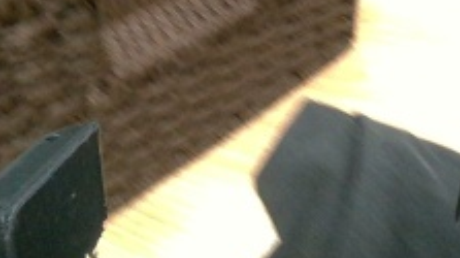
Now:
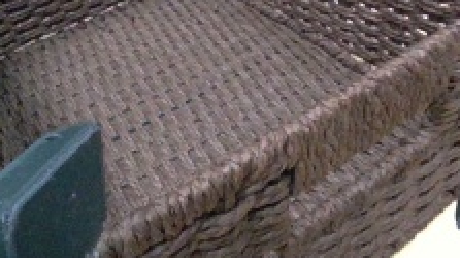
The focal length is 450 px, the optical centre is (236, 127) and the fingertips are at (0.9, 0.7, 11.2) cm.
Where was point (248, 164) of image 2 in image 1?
out of view
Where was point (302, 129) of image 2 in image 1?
out of view
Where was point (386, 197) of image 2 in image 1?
[217, 59]
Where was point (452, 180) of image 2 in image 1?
[293, 61]
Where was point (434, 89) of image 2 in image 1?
out of view
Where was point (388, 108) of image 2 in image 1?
out of view
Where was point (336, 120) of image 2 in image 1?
out of view
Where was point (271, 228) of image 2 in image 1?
[82, 57]
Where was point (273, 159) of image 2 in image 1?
out of view
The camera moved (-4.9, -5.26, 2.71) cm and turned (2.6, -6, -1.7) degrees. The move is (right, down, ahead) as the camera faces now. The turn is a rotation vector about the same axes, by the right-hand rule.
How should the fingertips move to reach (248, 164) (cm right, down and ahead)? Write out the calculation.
In image 1: out of view, so can't triangulate
Depth ≈ 13.1 cm
Right of the camera = (x - centre x) × depth / focal length = (248 - 236) × 13.1 / 450 = 0.3 cm
Down from the camera = (y - centre y) × depth / focal length = (164 - 127) × 13.1 / 450 = 1.1 cm
From the fingertips = (right, down, depth) - fingertips = (0.3, 1.1, 13.1) - (0.9, 0.7, 11.2) = (-0.6, 0.4, 1.9) cm
Would the fingertips close on that exact spot? no
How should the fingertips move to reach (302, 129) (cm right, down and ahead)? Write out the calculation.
In image 1: out of view, so can't triangulate
Depth ≈ 13.7 cm
Right of the camera = (x - centre x) × depth / focal length = (302 - 236) × 13.7 / 450 = 2.0 cm
Down from the camera = (y - centre y) × depth / focal length = (129 - 127) × 13.7 / 450 = 0.1 cm
From the fingertips = (right, down, depth) - fingertips = (2.0, 0.1, 13.7) - (0.9, 0.7, 11.2) = (1.1, -0.6, 2.5) cm
Would the fingertips close on that exact spot? no
